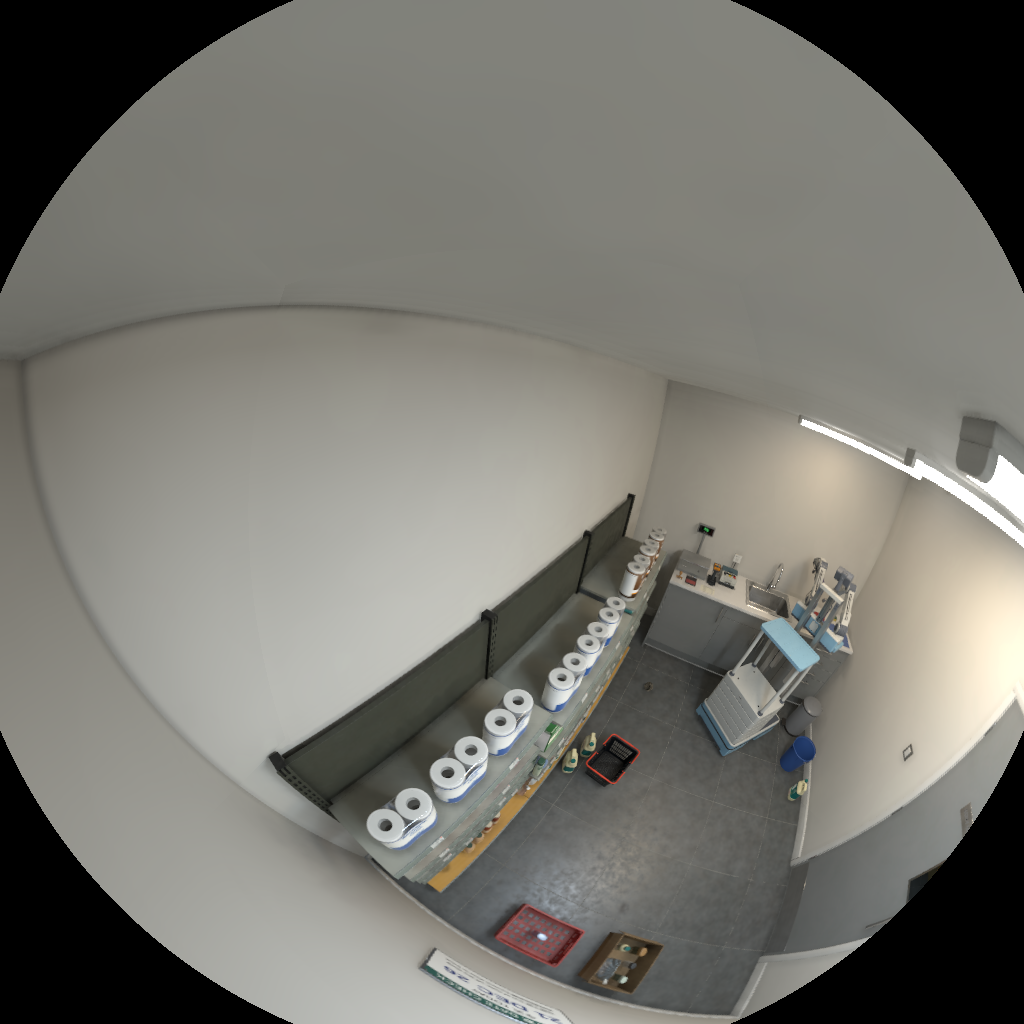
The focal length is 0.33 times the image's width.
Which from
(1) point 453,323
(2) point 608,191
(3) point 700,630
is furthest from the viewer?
(3) point 700,630

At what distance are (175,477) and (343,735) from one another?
797 mm

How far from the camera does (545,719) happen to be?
1.18m

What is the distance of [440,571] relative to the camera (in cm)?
96.4

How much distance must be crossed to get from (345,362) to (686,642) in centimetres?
347.3

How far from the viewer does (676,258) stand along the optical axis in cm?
17.5

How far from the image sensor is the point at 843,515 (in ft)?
6.76

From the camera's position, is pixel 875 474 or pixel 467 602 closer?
pixel 467 602

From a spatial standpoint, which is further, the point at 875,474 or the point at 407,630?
the point at 875,474

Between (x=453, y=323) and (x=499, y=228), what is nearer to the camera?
(x=499, y=228)

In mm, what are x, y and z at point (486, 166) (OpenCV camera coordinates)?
(-12, -164, 98)

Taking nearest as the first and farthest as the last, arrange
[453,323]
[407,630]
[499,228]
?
[499,228], [453,323], [407,630]

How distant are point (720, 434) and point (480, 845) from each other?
3.73m

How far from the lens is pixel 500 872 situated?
1.19 metres

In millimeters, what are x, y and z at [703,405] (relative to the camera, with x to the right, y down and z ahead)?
(1796, -999, 2686)

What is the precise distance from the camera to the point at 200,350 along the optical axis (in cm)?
29.9

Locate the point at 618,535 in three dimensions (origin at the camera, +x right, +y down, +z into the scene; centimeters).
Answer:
(85.7, 18.9, 260.4)

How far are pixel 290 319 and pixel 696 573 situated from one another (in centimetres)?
331.2

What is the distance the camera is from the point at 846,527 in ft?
6.75

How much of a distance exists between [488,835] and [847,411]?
2.63 m

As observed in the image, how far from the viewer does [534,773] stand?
1.51 meters

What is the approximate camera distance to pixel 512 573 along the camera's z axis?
135.9 centimetres

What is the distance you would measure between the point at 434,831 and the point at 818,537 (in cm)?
365.0
